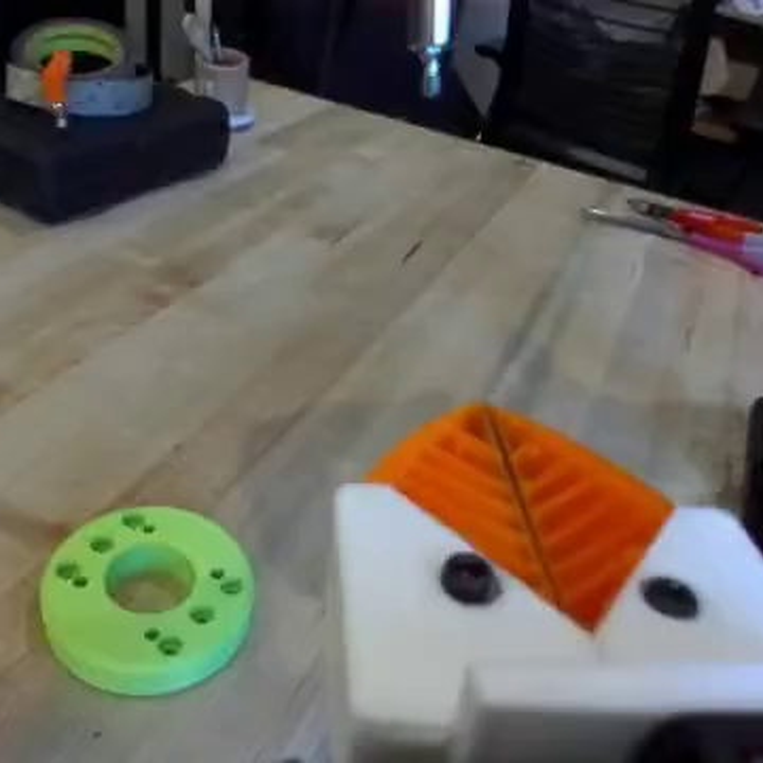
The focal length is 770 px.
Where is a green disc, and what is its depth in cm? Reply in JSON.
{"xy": [147, 581], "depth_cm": 34.6}
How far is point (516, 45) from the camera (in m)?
1.72
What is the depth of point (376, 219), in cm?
71.2
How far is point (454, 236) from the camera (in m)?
0.70
